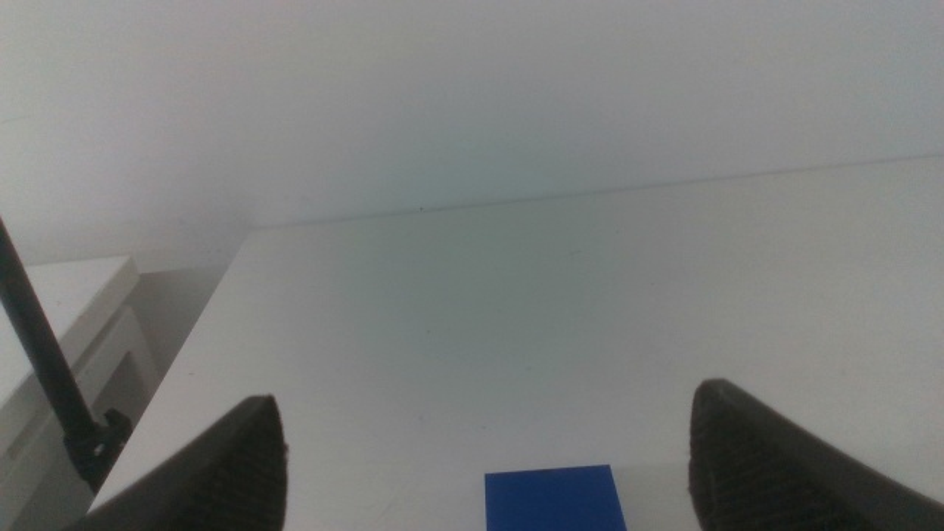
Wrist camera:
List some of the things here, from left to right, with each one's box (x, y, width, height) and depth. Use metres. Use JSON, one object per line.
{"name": "black metal pole", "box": [0, 218, 131, 275], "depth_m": 0.480}
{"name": "white cabinet", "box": [0, 258, 159, 273], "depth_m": 0.555}
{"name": "blue square", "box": [485, 465, 140, 66], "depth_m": 0.255}

